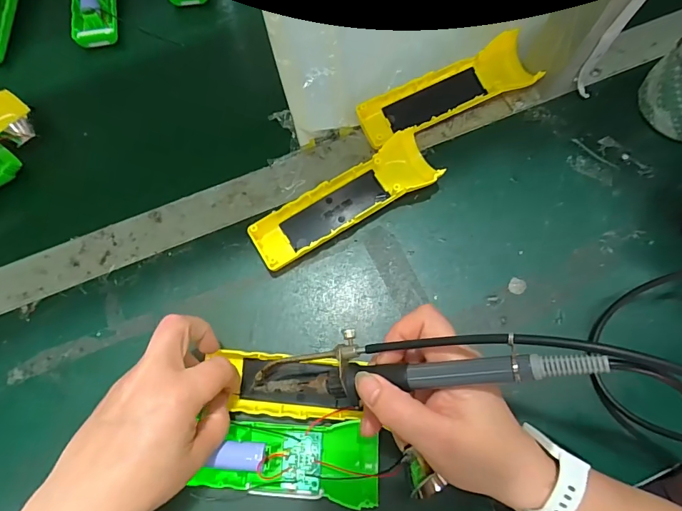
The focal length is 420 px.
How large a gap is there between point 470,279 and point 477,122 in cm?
15.0

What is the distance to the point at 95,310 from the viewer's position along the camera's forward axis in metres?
0.331

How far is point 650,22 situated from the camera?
0.421 m

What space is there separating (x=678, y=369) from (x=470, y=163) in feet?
0.770

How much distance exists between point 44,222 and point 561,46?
0.533 meters

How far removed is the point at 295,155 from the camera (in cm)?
37.2

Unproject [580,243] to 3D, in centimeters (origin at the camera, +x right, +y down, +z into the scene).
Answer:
(19.9, -1.0, 35.3)

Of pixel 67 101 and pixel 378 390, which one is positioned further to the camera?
pixel 67 101

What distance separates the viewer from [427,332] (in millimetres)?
242

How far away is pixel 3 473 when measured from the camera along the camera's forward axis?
30.4cm

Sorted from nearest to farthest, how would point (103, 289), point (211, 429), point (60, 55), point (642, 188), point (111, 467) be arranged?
point (111, 467) < point (211, 429) < point (103, 289) < point (642, 188) < point (60, 55)

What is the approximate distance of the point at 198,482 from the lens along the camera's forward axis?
0.927ft

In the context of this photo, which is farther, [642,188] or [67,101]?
[67,101]

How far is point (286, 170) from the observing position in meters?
0.366

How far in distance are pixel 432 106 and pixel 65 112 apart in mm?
380

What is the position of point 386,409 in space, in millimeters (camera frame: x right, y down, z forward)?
(25, 84, 227)

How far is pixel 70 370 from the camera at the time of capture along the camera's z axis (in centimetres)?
32.0

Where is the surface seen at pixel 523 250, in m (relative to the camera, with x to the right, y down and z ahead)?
(0.151, -0.004, 0.350)

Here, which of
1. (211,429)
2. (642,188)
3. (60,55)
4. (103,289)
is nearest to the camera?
(211,429)

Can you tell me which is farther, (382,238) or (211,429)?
(382,238)

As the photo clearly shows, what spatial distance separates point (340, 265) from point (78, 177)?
1.091 ft

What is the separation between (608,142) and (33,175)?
0.564 metres

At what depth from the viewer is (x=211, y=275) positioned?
34.3cm
